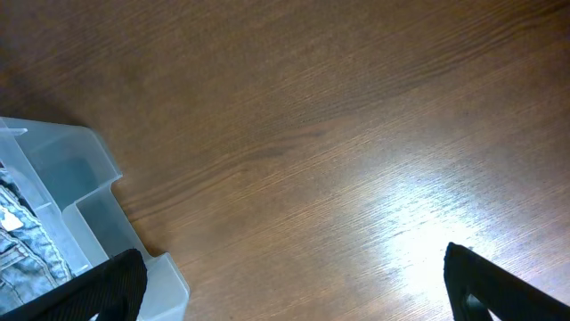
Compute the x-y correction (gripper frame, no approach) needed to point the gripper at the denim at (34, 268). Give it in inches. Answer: The gripper should go 9.6 inches to the left and 5.6 inches down.
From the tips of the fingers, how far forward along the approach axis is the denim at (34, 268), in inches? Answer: Still 5.4 inches.
